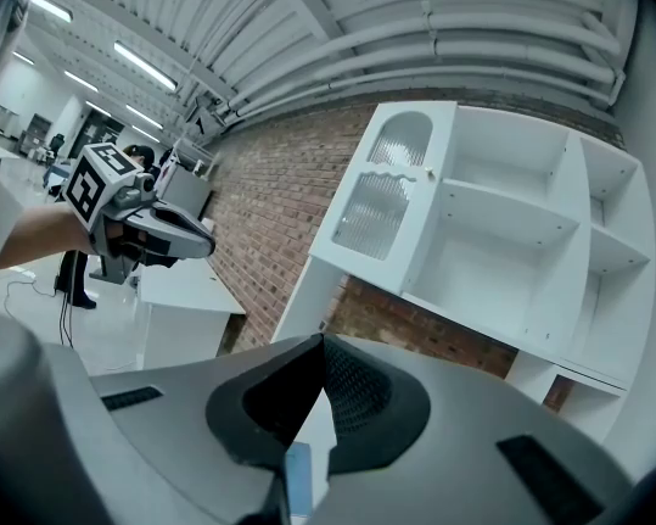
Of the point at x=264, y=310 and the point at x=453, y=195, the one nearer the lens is the point at x=453, y=195.
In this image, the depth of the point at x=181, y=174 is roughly 160.3 cm.
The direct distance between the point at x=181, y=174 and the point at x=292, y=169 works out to 145.0 cm.
